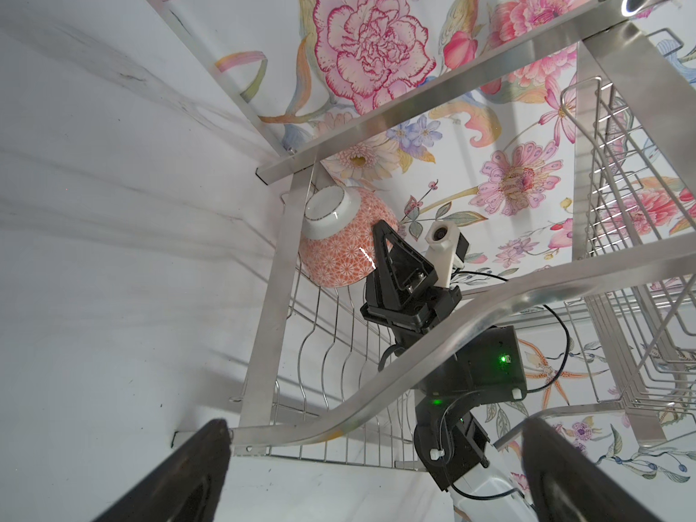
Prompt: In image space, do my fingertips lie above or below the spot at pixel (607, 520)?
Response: above

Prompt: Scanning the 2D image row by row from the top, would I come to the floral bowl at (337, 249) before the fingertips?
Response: yes

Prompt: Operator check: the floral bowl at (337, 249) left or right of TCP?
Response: left

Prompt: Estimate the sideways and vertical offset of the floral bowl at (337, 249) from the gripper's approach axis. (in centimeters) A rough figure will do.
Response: left: 4, down: 3

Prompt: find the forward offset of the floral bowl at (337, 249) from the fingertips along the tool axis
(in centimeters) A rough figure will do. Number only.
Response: 20

